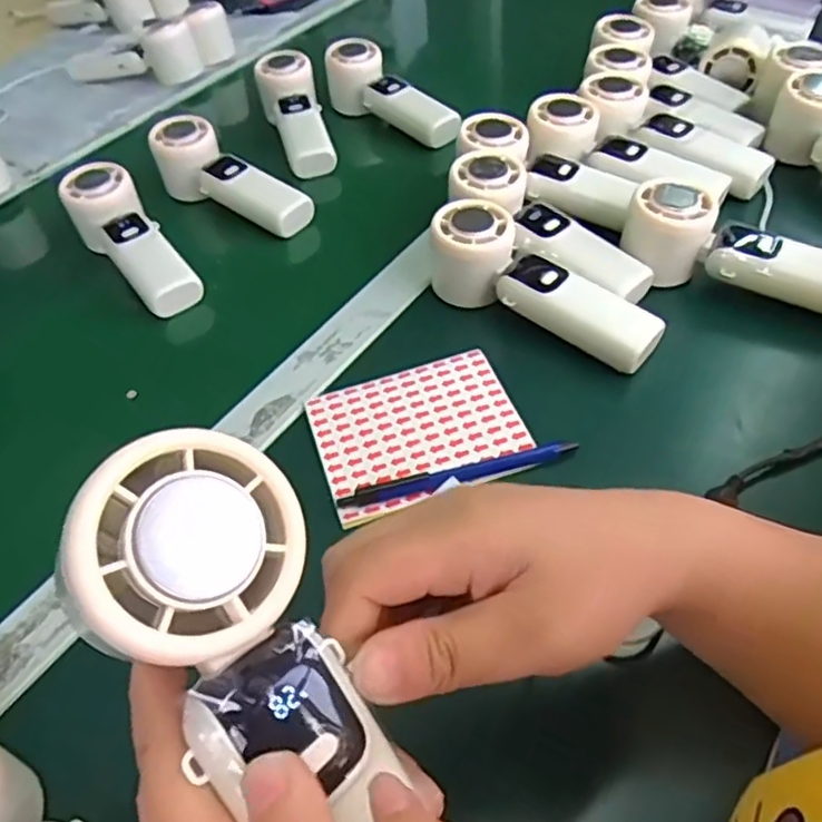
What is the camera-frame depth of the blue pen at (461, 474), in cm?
39.2
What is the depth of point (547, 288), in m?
0.43
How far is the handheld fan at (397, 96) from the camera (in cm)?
68.1
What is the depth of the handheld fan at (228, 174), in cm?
60.4
